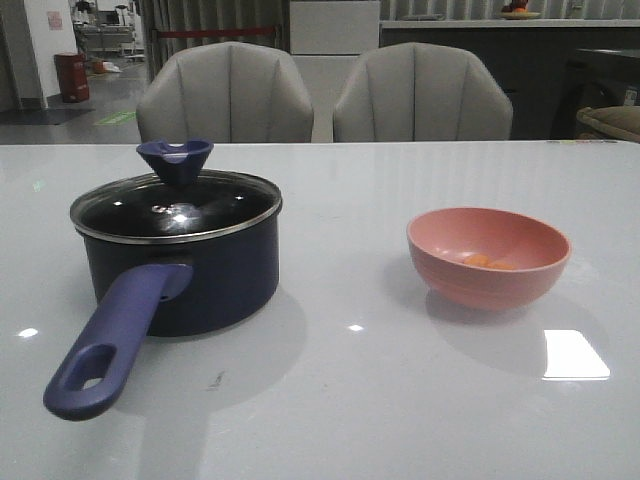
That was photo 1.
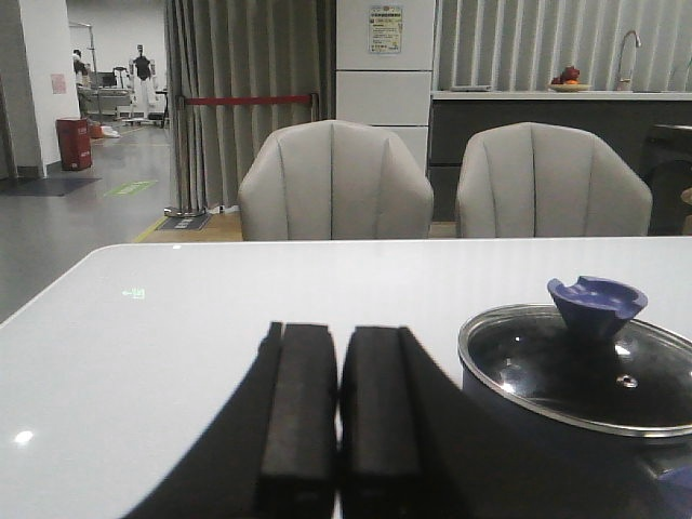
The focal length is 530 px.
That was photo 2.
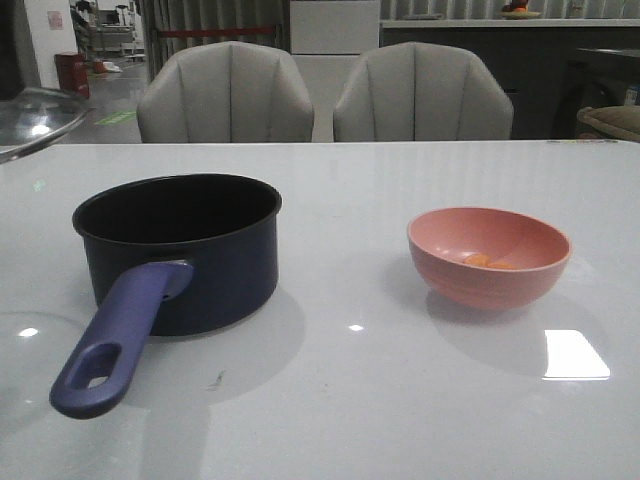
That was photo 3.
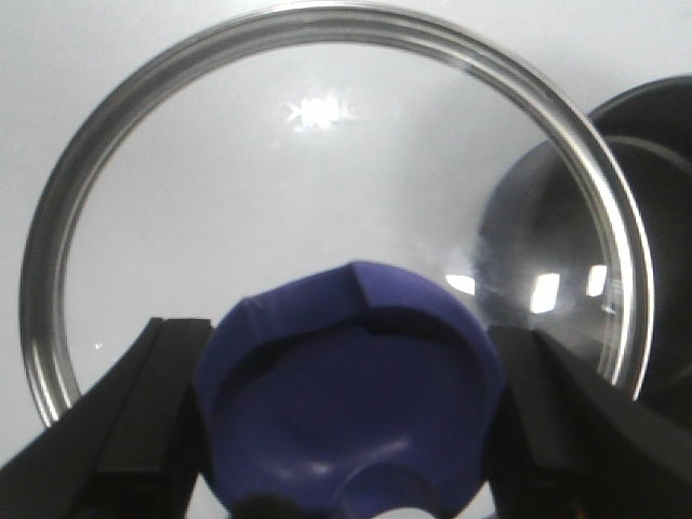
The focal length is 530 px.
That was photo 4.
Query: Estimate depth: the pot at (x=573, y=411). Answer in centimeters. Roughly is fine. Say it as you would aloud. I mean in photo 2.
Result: Thirty-one centimetres
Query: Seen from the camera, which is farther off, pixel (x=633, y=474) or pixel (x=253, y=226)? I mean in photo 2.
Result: Pixel (x=253, y=226)
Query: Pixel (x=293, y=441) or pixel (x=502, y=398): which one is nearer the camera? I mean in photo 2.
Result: Pixel (x=293, y=441)
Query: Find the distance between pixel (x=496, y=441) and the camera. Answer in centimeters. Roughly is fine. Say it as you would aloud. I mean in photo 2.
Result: Seven centimetres
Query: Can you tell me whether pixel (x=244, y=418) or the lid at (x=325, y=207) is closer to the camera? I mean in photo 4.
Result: Pixel (x=244, y=418)
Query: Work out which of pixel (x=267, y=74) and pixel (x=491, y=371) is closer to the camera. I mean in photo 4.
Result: Pixel (x=491, y=371)
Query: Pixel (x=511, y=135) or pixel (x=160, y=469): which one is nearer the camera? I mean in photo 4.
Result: Pixel (x=160, y=469)
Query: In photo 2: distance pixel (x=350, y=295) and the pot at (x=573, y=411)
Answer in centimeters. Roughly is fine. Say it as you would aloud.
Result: Forty centimetres
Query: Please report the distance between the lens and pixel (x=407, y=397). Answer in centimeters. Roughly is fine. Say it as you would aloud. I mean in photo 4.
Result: Nine centimetres
